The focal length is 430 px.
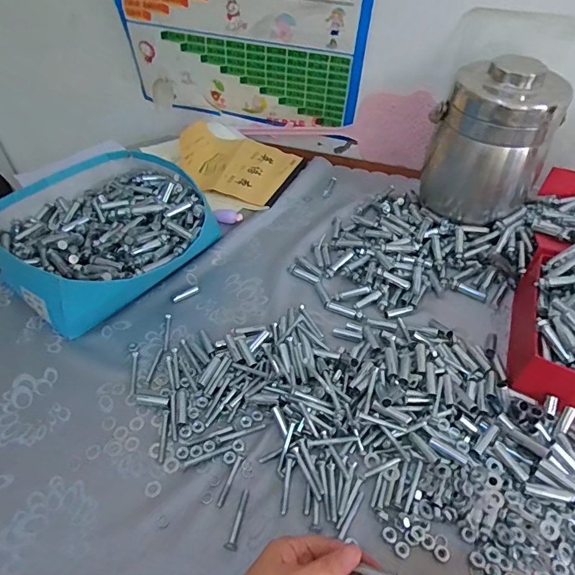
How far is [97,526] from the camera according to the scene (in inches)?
15.46

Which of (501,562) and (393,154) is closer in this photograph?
(501,562)

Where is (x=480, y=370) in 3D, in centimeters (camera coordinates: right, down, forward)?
(22.7, 9.9, 50.9)

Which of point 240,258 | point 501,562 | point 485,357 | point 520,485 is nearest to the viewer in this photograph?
point 501,562

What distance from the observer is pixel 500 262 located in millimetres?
632

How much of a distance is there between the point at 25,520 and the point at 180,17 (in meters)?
0.820

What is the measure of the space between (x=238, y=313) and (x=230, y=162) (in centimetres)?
35.0

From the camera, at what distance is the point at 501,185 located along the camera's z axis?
640mm

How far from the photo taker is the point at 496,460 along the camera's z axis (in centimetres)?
43.2

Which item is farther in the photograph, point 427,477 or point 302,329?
point 302,329

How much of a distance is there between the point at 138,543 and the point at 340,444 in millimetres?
215

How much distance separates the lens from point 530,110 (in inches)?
22.69

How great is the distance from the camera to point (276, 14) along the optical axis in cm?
74.5

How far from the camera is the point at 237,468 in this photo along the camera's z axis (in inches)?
17.00

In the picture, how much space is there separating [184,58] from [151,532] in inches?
31.91

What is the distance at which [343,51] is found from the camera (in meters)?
0.754

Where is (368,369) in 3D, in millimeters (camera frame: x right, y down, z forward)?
(92, 94, 487)

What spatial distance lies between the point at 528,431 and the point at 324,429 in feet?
0.682

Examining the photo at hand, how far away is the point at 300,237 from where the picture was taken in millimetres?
693

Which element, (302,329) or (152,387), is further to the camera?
(302,329)

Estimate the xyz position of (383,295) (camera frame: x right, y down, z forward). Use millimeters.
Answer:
(131, 12, 593)

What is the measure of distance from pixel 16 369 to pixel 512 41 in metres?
0.848

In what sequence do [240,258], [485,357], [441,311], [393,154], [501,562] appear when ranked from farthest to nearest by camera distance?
[393,154]
[240,258]
[441,311]
[485,357]
[501,562]
